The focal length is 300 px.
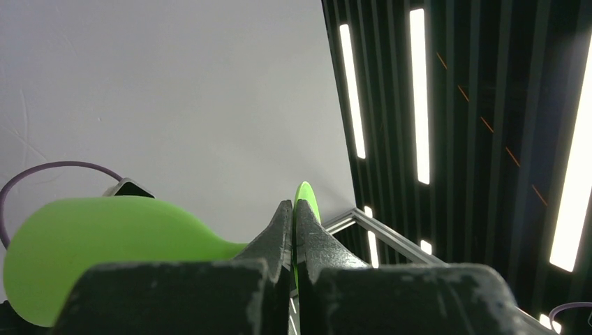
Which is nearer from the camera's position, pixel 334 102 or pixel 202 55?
pixel 202 55

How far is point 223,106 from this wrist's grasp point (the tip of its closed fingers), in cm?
59.9

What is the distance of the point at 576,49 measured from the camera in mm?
1234

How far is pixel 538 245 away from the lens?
169.1 cm

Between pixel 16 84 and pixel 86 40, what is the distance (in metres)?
0.14

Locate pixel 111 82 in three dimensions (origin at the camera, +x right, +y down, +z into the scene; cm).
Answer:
(-37.4, -17.0, 59.1)

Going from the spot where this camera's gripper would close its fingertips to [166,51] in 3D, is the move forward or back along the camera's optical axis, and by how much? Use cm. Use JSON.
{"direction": "forward", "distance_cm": 46.8}

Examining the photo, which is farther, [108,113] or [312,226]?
[108,113]

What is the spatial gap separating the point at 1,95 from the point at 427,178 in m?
2.18

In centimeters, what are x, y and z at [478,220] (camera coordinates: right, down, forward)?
(115.9, 34.2, 195.4)

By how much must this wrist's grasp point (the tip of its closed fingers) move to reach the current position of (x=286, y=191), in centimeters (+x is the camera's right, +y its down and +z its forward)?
(-3.7, 4.5, 68.9)

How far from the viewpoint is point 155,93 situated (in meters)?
0.63

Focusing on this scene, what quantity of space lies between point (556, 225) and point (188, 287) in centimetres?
192.2

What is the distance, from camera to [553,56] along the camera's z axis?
51.43 inches

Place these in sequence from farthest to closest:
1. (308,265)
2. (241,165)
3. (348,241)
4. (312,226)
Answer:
(348,241) > (241,165) > (312,226) > (308,265)

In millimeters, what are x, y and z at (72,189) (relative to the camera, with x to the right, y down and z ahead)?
(-465, 43, 610)

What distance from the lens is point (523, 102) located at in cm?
153.2

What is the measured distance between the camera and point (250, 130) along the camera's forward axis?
743 millimetres

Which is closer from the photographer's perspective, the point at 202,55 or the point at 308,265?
the point at 308,265

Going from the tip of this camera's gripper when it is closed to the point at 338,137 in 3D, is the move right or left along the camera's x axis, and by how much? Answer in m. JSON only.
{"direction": "right", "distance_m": 0.111}

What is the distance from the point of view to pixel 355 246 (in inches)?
152.04

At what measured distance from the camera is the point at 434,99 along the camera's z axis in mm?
1890

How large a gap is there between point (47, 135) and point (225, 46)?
0.39 meters

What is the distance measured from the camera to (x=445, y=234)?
2.28m

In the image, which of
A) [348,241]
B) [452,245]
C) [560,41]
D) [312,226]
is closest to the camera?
[312,226]

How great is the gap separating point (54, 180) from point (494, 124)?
1857 mm

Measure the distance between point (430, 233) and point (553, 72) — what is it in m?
1.43
